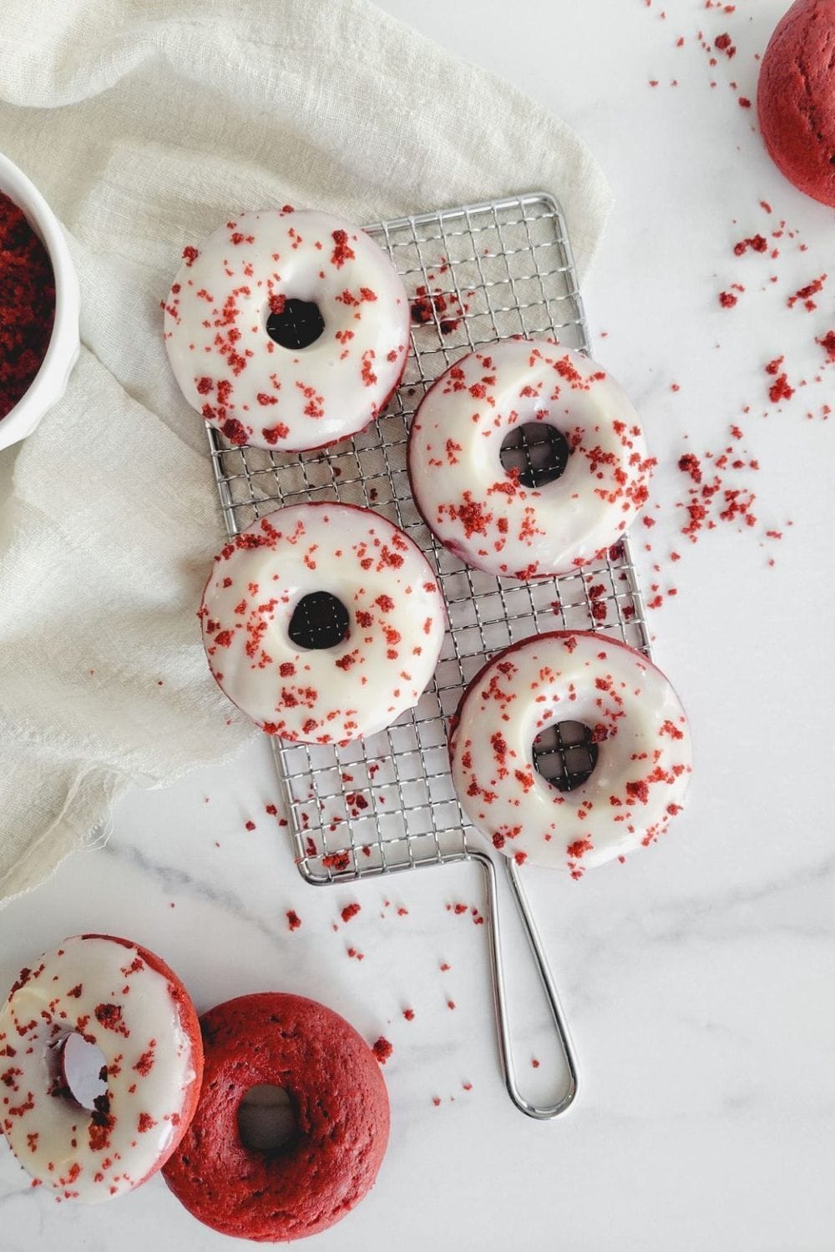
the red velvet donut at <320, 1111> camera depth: 49.0 centimetres
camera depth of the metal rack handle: 51.3 centimetres
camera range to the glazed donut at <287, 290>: 47.7 centimetres
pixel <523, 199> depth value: 49.6 centimetres
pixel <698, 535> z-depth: 51.1 centimetres
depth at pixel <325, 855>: 51.0 centimetres
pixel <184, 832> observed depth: 51.7 centimetres
